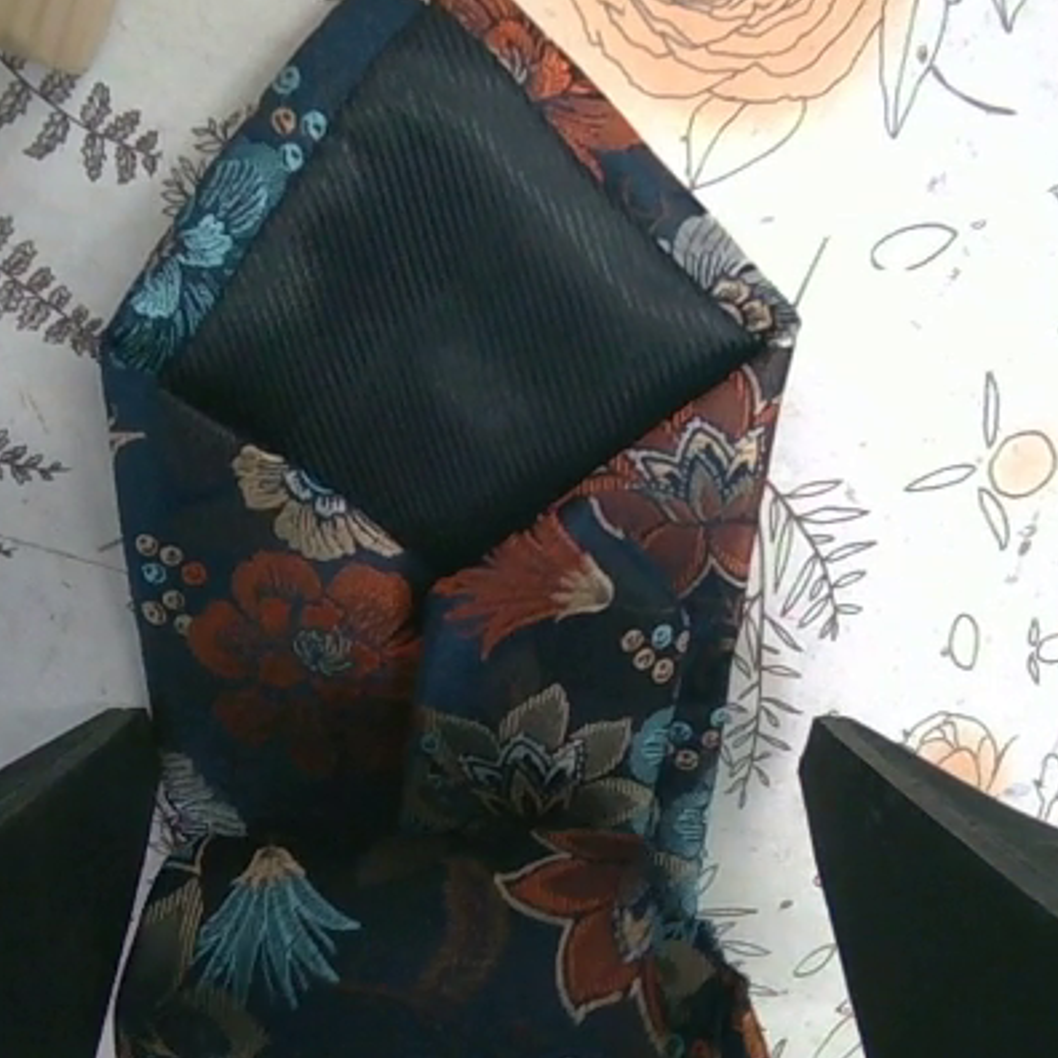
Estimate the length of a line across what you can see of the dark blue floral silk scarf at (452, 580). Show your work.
Physical size ≈ 7.0 cm
Opposite edges: (133, 589), (747, 573)
Size in the image = √((747 − 133)² + (589 − 573)²) = 614 px
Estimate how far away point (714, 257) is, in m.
0.132
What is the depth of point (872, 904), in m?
0.123
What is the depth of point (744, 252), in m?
0.138
